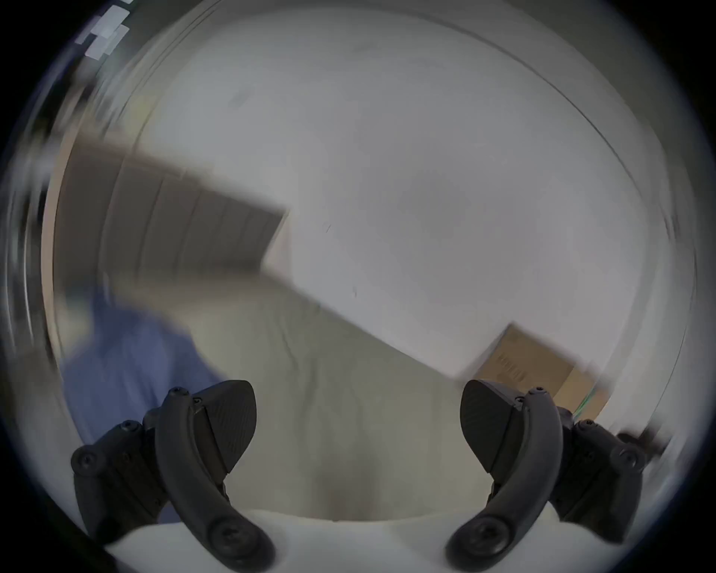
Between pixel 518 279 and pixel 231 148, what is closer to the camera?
pixel 518 279

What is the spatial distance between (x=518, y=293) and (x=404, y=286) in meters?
0.73

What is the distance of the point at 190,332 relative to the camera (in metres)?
0.46

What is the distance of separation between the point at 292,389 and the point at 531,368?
1.01m

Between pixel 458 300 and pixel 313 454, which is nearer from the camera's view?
pixel 313 454

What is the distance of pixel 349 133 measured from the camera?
42.29 inches

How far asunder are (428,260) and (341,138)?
35.49 inches

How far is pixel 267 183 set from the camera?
1.19m

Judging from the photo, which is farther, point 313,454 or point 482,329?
point 482,329

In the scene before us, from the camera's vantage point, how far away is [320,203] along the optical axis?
45.88 inches

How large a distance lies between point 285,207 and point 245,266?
438mm

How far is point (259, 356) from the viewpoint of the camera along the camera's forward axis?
21.65 inches

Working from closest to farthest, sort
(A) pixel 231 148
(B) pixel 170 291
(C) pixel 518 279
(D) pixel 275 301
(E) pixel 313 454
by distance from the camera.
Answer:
(E) pixel 313 454 < (B) pixel 170 291 < (D) pixel 275 301 < (C) pixel 518 279 < (A) pixel 231 148

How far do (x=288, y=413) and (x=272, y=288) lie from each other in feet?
2.40

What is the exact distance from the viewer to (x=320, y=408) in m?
0.49

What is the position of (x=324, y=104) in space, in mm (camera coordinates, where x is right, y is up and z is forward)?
(-224, 1219, 1060)

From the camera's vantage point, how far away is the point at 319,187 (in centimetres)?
115.2

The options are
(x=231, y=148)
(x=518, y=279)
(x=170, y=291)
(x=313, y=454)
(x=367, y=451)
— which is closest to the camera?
(x=313, y=454)

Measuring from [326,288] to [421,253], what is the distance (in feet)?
1.89

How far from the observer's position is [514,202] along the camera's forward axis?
0.99 m

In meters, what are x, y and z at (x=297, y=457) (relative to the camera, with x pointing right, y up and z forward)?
(-0.122, -0.338, 0.323)

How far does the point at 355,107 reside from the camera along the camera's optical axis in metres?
1.04

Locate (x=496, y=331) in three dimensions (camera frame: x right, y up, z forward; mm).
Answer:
(845, -269, 1104)
